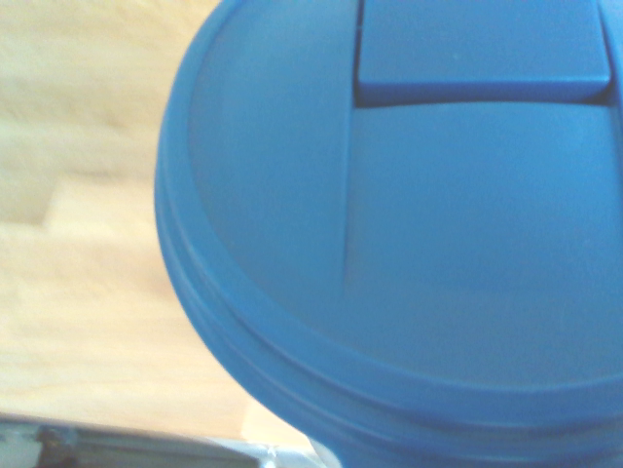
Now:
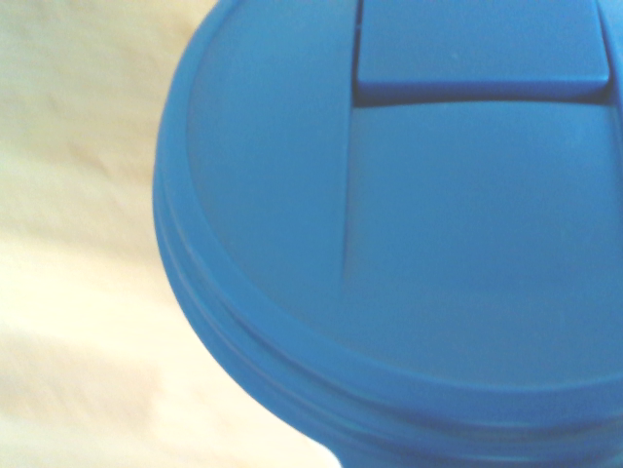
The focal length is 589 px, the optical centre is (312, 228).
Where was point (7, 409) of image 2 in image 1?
[157, 290]
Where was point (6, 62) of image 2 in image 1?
[123, 50]
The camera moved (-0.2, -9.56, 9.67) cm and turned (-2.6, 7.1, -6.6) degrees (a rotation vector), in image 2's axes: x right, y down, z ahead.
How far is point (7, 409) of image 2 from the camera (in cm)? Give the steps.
In image 1: (157, 290)
Lens distortion: small
Corrected for the turn = (157, 290) rotated by (2.6, -7.1, 6.6) degrees = (72, 242)
Parallax in y = 242 − 409 = -167 px
Pixels from centre = 242 − 228 = 14 px
Depth = (focal length × move down − pixels from centre × move ahead) / parallax = (589 × (-9.56) − 14 × 9.67) / (-167) = (-5630.84 − 135.38) / (-167) = -5766.22 / (-167) = 34.5 cm
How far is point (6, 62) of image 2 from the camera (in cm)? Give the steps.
In image 1: (123, 50)
Lens distortion: small
Corrected for the turn = (123, 50) rotated by (2.6, -7.1, 6.6) degrees = (60, -15)
Parallax in y = -15 − 62 = -77 px
Pixels from centre = -15 − 228 = -243 px
Depth = (focal length × move down − pixels from centre × move ahead) / parallax = (589 × (-9.56) − (-243) × 9.67) / (-77) = (-5630.84 − (-2349.81)) / (-77) = -3281.03 / (-77) = 42.6 cm
